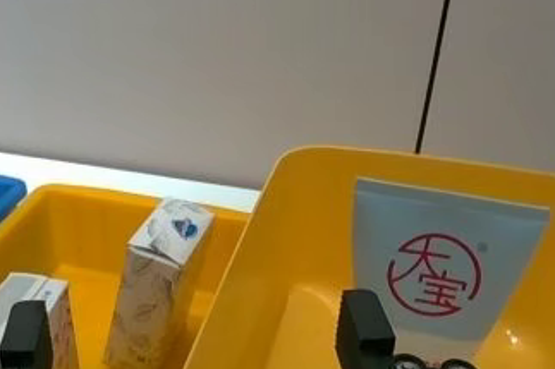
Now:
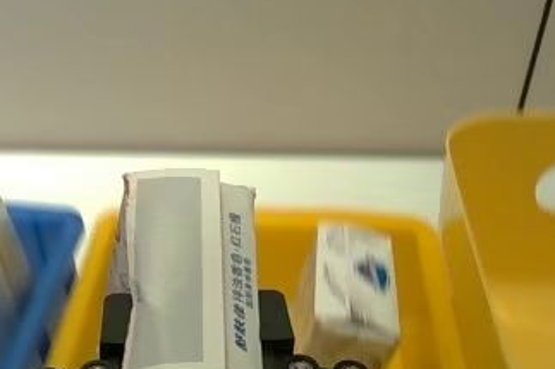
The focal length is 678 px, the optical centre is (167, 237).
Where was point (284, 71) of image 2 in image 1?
[219, 108]
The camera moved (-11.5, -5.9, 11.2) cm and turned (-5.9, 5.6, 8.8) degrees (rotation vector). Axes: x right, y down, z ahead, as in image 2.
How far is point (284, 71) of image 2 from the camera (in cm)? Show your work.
Match in image 1: (219, 108)
Lens distortion: small
Corrected for the turn = (219, 108) rotated by (5.9, -5.6, -8.8) degrees = (127, 33)
Parallax in x = 127 − 284 = -157 px
Pixels from centre = 127 − 167 = -40 px
Depth = (focal length × move right − pixels from centre × move ahead) ÷ parallax = (678 × (-11.5) − (-40) × 11.2) ÷ (-157) = (-7797 − (-448)) ÷ (-157) = -7349 ÷ (-157) = 46.8 cm
